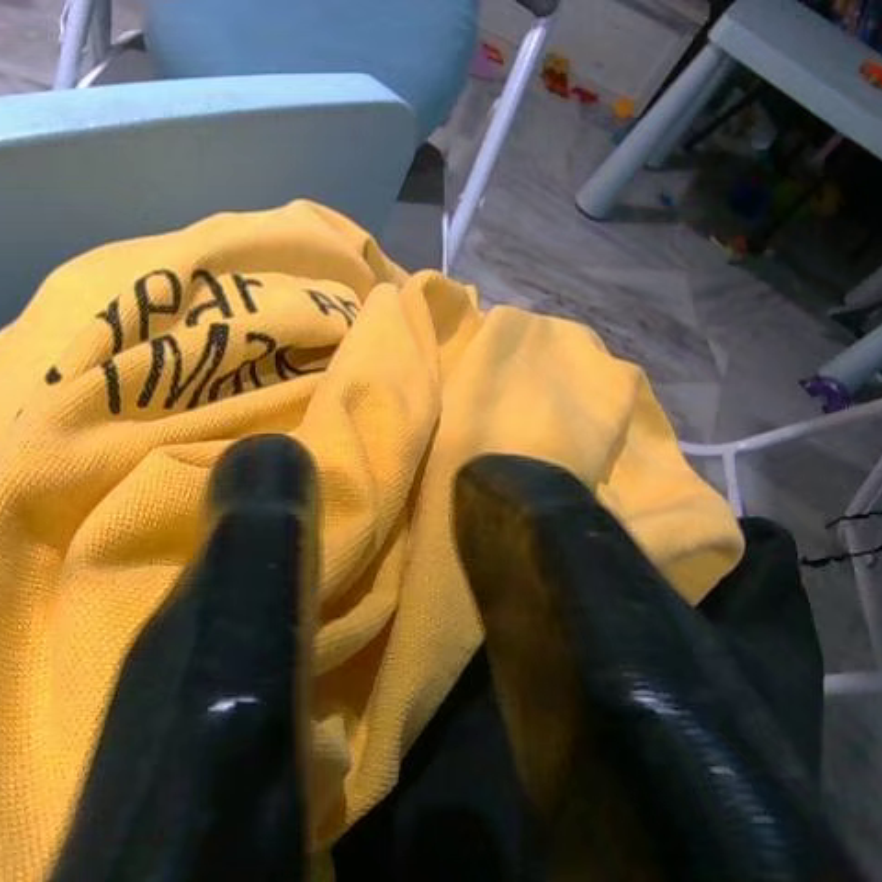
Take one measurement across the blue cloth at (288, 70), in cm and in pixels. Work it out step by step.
True span ≈ 29.0 cm
Endpoints: (158, 70), (467, 70)
Span in pixels = 467 - 158 = 309 px
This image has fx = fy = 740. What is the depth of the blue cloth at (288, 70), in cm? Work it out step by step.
Distance = focal length · true span / span in pixels = 740 · 29.0 / 309 = 69.4 cm
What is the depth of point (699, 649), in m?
0.06
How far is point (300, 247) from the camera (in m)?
0.23
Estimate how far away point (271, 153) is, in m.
0.34
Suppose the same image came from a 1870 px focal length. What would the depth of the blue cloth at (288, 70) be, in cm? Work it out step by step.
Distance = focal length · true span / span in pixels = 1870 · 29.0 / 309 = 175.5 cm
